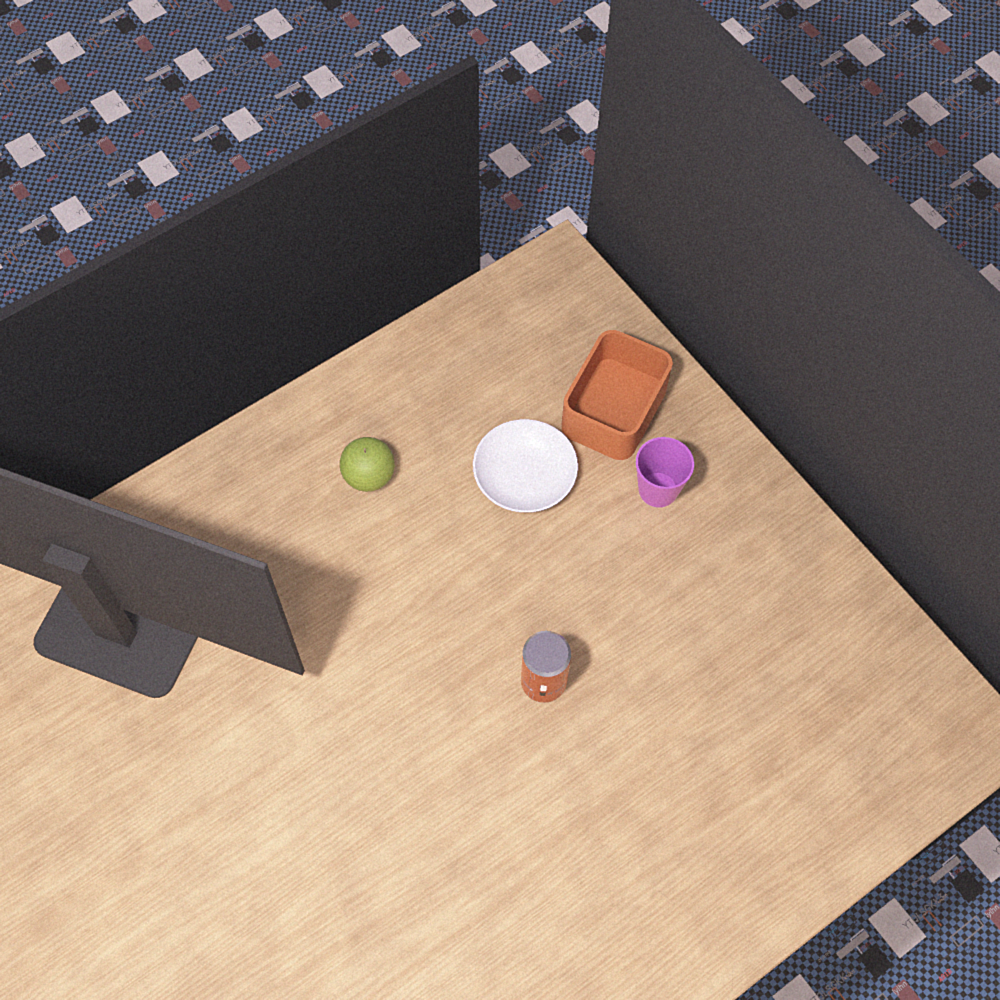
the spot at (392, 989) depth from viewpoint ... 1.8 metres
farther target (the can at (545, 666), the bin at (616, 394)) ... the bin
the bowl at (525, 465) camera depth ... 2.2 metres
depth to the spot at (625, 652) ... 2.0 metres
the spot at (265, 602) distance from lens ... 1.7 metres
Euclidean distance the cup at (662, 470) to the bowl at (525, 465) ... 0.2 metres
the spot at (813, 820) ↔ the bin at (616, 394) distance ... 0.7 metres
